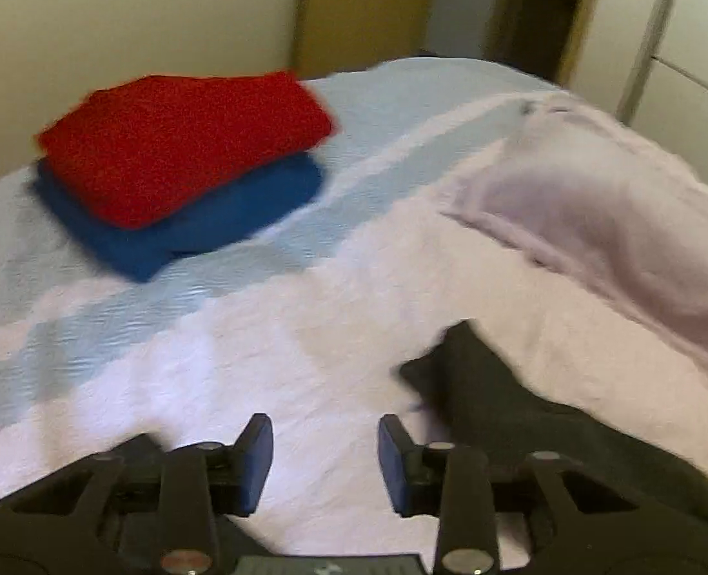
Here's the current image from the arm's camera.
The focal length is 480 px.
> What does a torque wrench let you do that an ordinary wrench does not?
It lets you tighten a bolt or nut to a specific, measured torque.
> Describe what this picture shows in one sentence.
A two-fingered gripper is over a bed with a pale pink and light blue cover, where there are folded red and blue cloth items, a pillow and some dark cloth.
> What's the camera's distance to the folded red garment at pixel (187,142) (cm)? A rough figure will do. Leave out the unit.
42
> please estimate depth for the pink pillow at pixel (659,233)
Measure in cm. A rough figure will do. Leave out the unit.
54
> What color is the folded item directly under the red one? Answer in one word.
Blue
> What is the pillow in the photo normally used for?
It is normally used to support a person's head while they rest or sleep.
